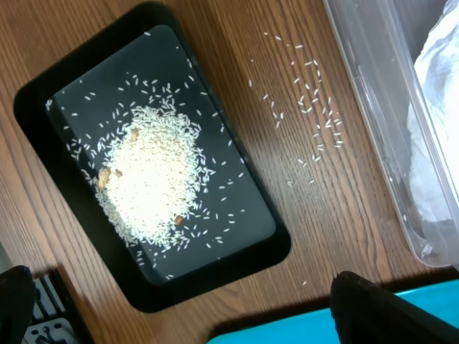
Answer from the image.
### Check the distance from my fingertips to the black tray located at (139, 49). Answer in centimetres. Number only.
27.5

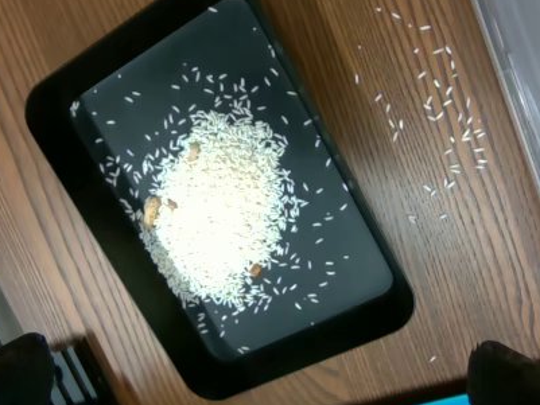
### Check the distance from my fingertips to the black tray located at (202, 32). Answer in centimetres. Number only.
27.4

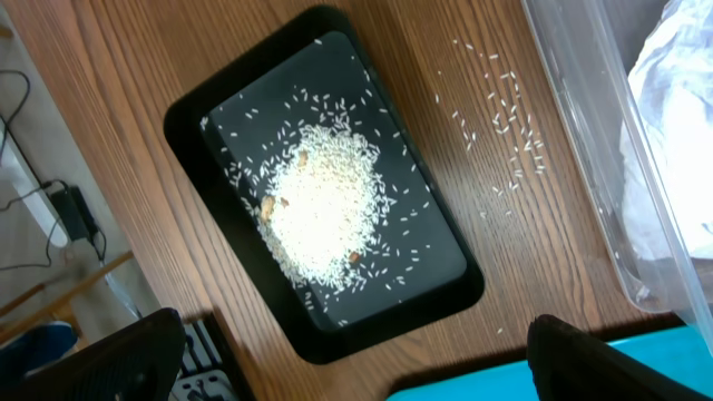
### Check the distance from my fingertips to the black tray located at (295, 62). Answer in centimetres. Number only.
27.8

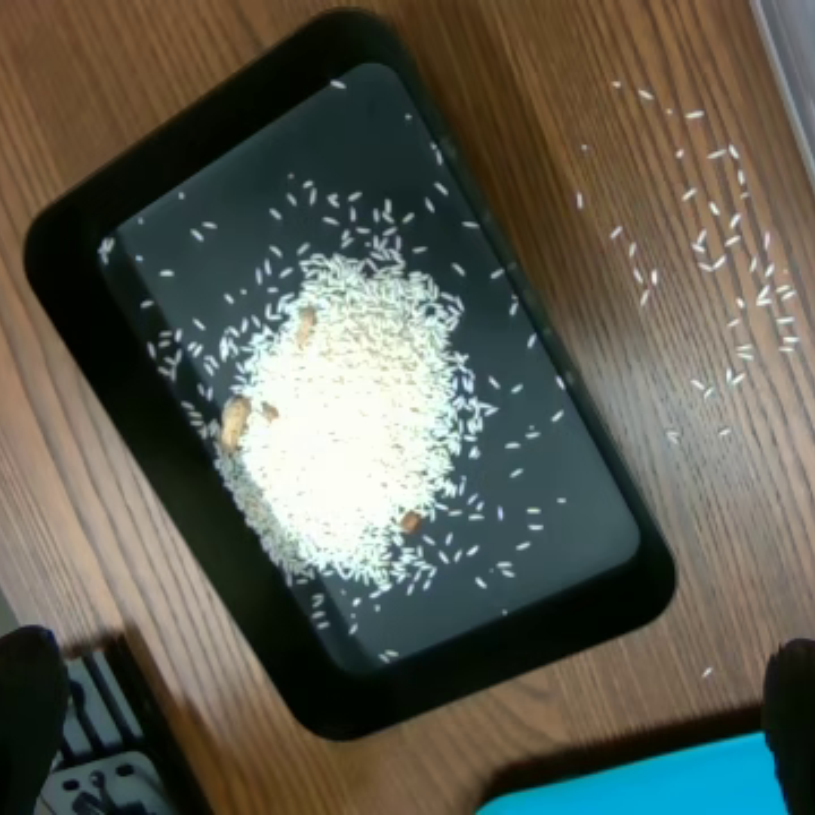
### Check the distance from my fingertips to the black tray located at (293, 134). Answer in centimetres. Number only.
27.7

